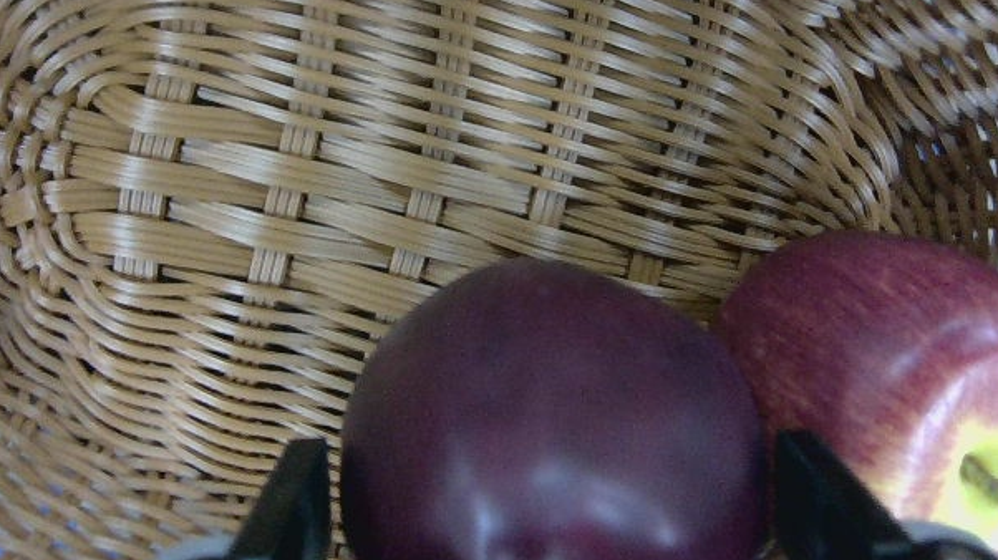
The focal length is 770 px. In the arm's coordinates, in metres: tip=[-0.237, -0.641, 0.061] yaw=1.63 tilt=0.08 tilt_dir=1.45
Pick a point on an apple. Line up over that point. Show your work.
Apple: pixel (544, 421)
Spot straight below the gripper: (520, 365)
Error right in the picture ≈ -0.006 m (as if seen from straight overhead; perspective puts the point's pixel right of the landing spot)
Error up in the picture ≈ 0.023 m (as if seen from straight overhead; perspective puts the point's pixel below the landing spot)
Picture right, in the arm's axes = (cos(yaw), sin(yaw)) = (cos(1.63), sin(1.63)) = (-0.059, 0.998)
Picture up, in the arm's axes = (-sin(yaw), cos(yaw)) = (-0.998, -0.059)
Move = error right × picture right + error up × picture up = -0.006 × (-0.059, 0.998) + 0.023 × (-0.998, -0.059) = (-0.023, -0.007) m
Goal = tip + move = (-0.237, -0.641) + (-0.023, -0.007) = (-0.260, -0.648) m
Length of the move = √((-0.023)² + (-0.007)²) = 0.024 m
Lined up before the move (within 0.02 m)? 0.024 ≥ 0.02, so no
